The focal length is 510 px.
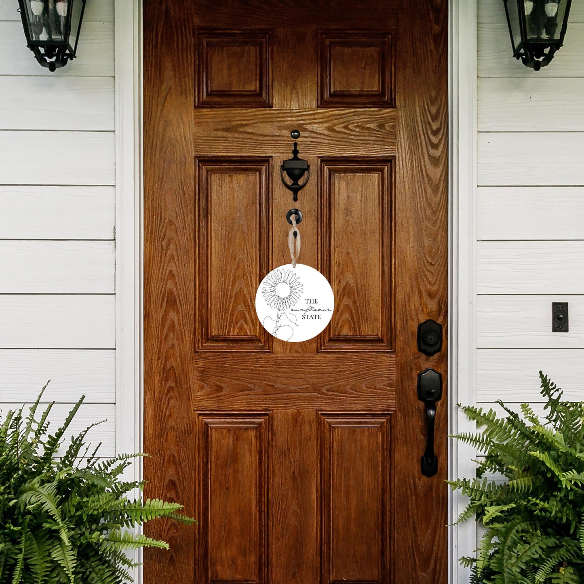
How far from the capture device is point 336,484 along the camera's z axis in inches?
61.8

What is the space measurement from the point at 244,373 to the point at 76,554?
0.64 meters

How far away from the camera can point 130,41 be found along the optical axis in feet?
4.83

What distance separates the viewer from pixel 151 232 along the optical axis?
1558 millimetres

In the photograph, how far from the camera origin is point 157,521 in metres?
1.54

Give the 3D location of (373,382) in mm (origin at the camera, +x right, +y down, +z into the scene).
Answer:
(249, 276, 1573)

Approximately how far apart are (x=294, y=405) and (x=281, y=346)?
0.18 m

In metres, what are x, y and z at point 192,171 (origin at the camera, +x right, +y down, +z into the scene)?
(-0.30, -0.37, 1.55)

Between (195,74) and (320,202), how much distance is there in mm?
537

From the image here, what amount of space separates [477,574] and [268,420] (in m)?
0.68

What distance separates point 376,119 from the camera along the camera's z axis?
1562mm

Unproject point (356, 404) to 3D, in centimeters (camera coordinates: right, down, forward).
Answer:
(20, 34, 157)

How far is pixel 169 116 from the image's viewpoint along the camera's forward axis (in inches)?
61.1

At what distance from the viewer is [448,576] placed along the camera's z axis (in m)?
1.55

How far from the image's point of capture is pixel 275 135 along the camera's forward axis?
61.4 inches

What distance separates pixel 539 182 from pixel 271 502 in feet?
4.06

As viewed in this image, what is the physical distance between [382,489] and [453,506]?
0.69 feet

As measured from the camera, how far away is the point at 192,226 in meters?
1.56
